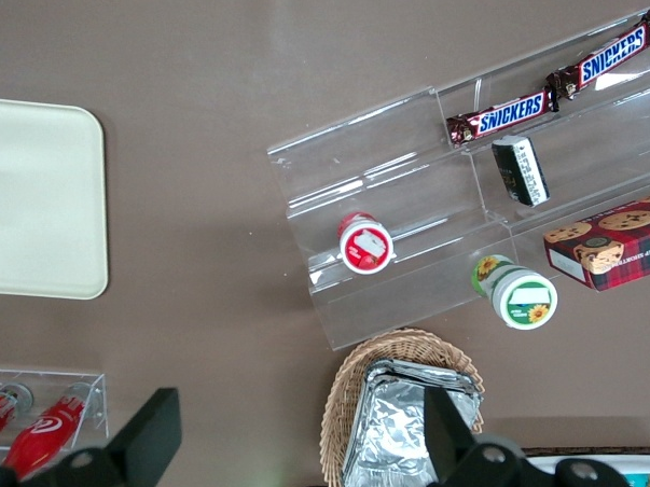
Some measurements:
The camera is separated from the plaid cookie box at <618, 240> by 38.3cm.
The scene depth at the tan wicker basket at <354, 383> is 61.1cm.
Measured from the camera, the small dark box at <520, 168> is 43.8cm away.
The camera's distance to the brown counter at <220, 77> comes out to 53.2cm.
